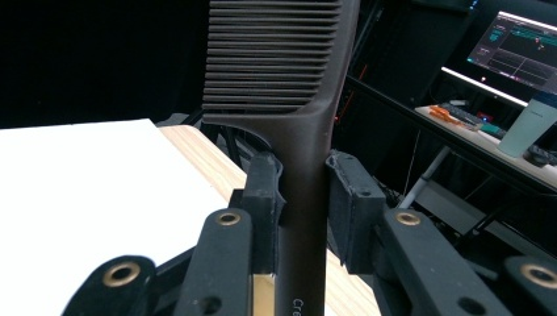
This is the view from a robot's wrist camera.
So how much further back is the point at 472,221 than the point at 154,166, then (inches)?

34.7 in.

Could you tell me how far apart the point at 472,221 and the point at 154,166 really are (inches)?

55.7 in

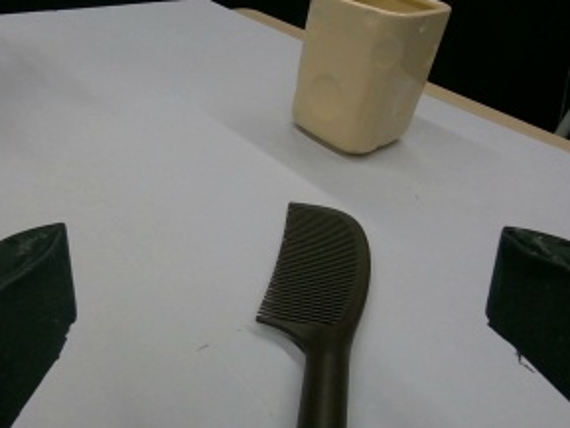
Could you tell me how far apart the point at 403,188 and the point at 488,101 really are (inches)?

59.0 in

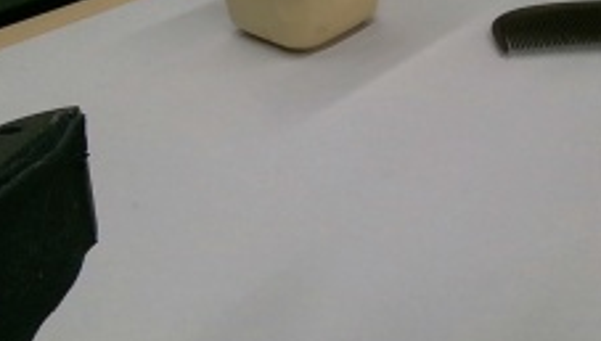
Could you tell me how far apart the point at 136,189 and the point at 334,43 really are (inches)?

6.4 in

